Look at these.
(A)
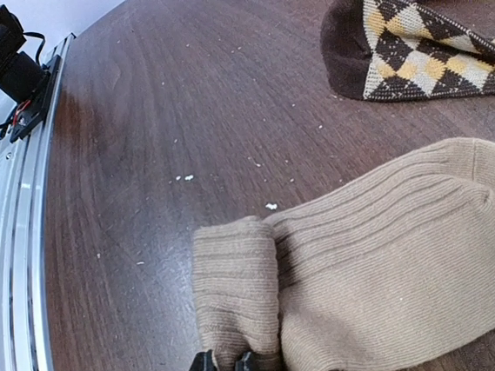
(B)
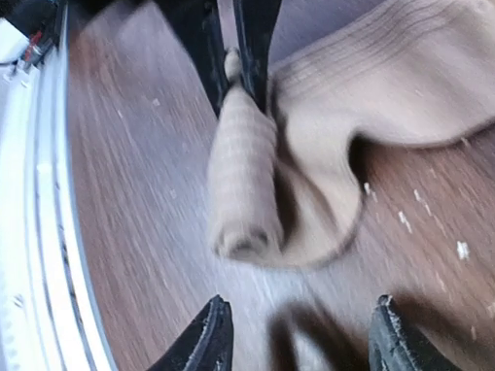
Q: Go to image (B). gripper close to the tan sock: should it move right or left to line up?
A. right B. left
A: A
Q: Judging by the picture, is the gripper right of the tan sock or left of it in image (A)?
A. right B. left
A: B
